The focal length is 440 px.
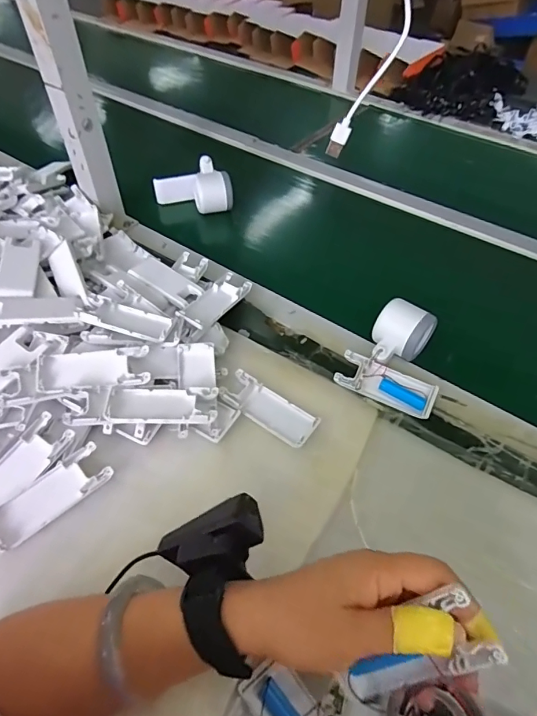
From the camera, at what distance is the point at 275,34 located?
3.800ft

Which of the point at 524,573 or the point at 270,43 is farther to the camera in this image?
the point at 270,43

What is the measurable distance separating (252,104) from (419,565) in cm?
163.7

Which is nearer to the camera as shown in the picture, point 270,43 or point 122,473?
point 122,473

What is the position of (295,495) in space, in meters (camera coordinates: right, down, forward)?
(0.025, 0.128, 0.411)

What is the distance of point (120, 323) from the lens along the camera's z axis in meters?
0.489

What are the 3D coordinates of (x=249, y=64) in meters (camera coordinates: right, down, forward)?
(-0.047, -0.741, 1.120)

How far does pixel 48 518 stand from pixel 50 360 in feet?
0.488

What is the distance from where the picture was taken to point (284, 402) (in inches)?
18.16

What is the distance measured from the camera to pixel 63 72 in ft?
1.742

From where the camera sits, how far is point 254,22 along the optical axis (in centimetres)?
119.3

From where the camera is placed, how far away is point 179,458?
43.1 cm

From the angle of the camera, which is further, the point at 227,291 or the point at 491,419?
the point at 227,291

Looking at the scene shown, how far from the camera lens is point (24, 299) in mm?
489

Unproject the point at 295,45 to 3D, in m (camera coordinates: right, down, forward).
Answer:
(0.069, -0.798, 1.132)

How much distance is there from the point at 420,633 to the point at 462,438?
0.265 metres

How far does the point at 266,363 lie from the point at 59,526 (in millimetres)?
255

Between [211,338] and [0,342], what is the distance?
0.713ft

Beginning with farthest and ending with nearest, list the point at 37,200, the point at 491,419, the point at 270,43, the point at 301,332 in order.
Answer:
1. the point at 270,43
2. the point at 37,200
3. the point at 301,332
4. the point at 491,419

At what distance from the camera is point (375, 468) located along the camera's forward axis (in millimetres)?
427

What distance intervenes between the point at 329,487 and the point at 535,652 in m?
0.195

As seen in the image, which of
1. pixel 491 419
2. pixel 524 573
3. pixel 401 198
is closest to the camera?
pixel 524 573

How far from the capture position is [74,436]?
1.398 ft
